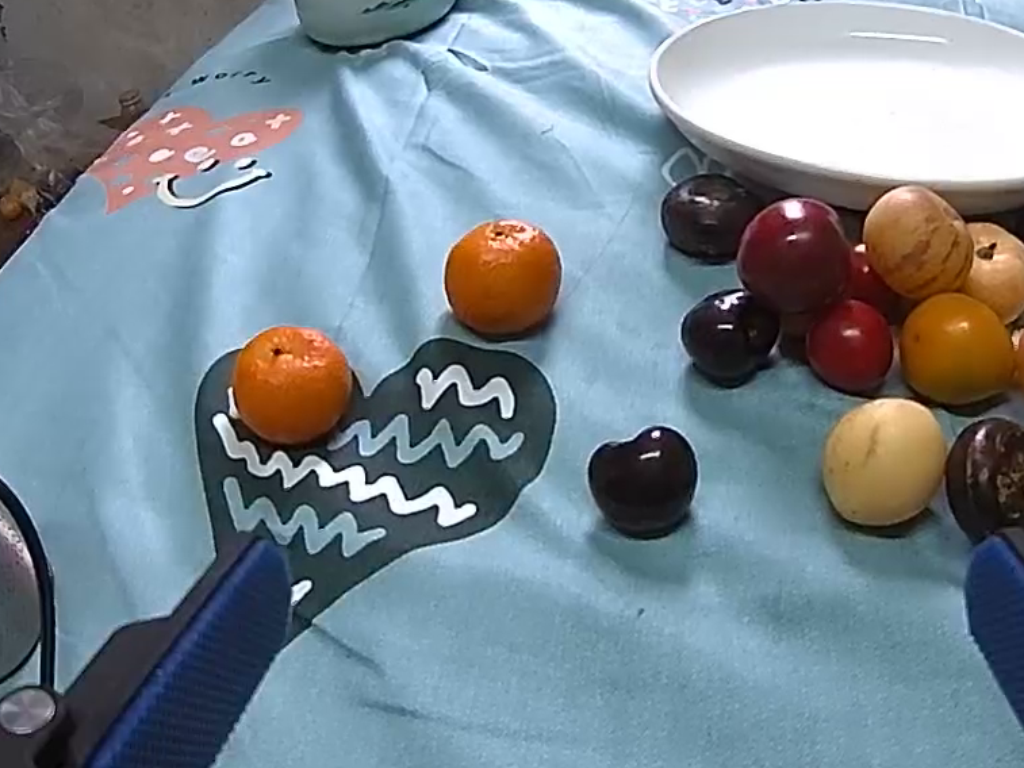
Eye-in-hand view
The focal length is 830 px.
Q: If the image were rotated by two quarter turns, would the white oval plate at pixel column 885, row 104 sit on the right or left?
A: right B: left
A: B: left
Q: Would a person facing the camera need to reach to their right to get the white oval plate at pixel column 885, row 104?
A: no B: yes
A: A: no
